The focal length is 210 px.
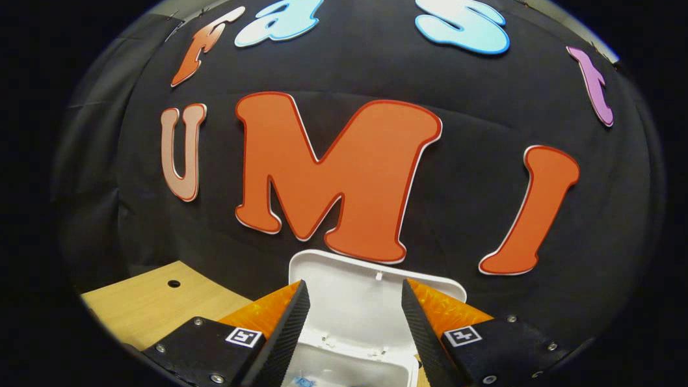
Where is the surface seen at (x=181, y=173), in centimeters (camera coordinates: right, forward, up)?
(-42.4, 42.1, 5.8)

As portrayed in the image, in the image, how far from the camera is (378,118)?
267mm

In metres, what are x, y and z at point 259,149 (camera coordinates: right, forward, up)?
(-0.140, 0.322, 0.082)

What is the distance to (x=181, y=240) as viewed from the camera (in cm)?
52.7

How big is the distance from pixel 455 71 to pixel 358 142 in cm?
19.8

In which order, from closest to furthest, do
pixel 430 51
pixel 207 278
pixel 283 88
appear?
1. pixel 430 51
2. pixel 283 88
3. pixel 207 278

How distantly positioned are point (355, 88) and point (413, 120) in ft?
0.330

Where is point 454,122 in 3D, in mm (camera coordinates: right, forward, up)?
(152, 246, 112)

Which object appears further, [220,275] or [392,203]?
[220,275]

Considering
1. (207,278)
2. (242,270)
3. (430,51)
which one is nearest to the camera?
(430,51)

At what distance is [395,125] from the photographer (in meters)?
0.264

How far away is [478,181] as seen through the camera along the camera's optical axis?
0.255 m

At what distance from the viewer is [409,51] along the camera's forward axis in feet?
0.778

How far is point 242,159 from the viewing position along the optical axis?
34.0 cm

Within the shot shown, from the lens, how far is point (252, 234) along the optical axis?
390 millimetres

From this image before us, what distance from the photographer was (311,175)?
0.308 m

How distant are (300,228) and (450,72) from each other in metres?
0.372

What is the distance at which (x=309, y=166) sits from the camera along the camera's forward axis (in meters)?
0.305

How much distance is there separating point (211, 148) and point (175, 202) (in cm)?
28.5

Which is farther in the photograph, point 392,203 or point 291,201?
point 291,201

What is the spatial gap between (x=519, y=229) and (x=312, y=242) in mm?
357

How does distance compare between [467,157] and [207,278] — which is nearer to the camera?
[467,157]

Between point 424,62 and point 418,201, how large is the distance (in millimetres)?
239
